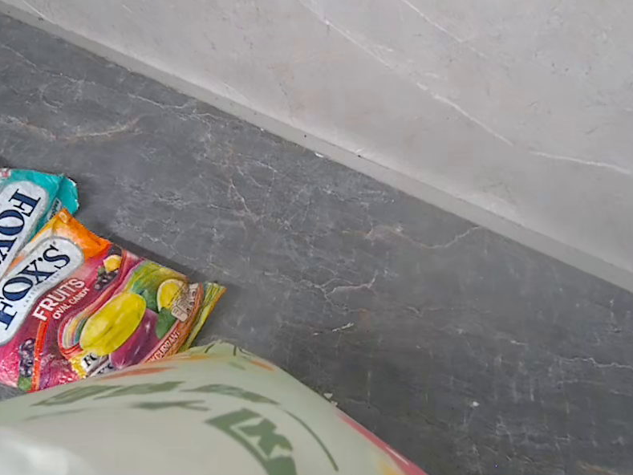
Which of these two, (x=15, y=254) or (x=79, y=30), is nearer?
(x=15, y=254)

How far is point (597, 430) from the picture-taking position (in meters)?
0.379

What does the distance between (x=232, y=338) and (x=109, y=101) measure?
0.282 meters

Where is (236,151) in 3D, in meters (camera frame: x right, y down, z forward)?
(-0.076, -0.073, 0.525)

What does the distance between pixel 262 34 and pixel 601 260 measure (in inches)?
14.04

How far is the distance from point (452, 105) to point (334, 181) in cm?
11.8

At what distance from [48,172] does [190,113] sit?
0.464 feet

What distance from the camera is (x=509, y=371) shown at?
15.87 inches

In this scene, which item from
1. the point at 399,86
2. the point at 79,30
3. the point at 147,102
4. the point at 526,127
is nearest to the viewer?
the point at 526,127

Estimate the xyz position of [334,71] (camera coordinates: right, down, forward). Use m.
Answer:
(0.016, -0.134, 0.505)

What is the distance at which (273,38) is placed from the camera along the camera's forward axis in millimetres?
515

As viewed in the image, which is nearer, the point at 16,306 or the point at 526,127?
the point at 16,306

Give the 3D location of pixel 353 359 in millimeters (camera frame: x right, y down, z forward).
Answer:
(27, 87, 402)

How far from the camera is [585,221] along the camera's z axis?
1.544ft

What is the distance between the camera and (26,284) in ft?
1.259

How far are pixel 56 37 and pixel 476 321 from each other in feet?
1.694

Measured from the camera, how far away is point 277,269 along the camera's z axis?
44.8cm

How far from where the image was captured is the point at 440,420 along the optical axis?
37.6 centimetres

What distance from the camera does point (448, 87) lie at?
1.505ft

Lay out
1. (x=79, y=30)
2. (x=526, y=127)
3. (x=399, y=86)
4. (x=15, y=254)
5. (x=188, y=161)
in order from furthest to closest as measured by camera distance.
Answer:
(x=79, y=30)
(x=188, y=161)
(x=399, y=86)
(x=526, y=127)
(x=15, y=254)

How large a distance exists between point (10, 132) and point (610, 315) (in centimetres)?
55.6

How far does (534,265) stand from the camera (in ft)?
1.525

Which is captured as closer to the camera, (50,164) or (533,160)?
(533,160)
